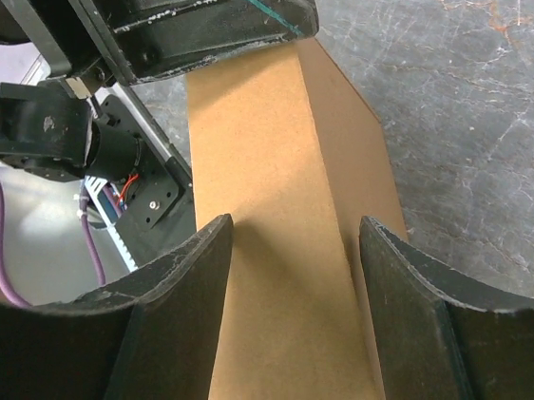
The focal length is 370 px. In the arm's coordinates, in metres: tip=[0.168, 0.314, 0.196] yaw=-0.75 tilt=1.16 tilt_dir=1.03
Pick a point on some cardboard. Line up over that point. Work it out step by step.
Cardboard: pixel (289, 157)
Spot straight below the gripper: (296, 224)
Gap right in the picture ≈ -0.002 m
Gap up in the picture ≈ 0.027 m
Picture right, in the arm's axes = (cos(yaw), sin(yaw)) = (cos(-0.75), sin(-0.75)) = (0.732, -0.682)
Picture up, in the arm's axes = (-sin(yaw), cos(yaw)) = (0.682, 0.732)
Move = gap right × picture right + gap up × picture up = -0.002 × (0.732, -0.682) + 0.027 × (0.682, 0.732) = (0.017, 0.021) m
New position = tip + move = (0.168, 0.314) + (0.017, 0.021) = (0.185, 0.335) m
Distance to move = √(0.017² + 0.021²) = 0.027 m
Lined up already (within 0.02 m)? 0.027 ≥ 0.02, so no
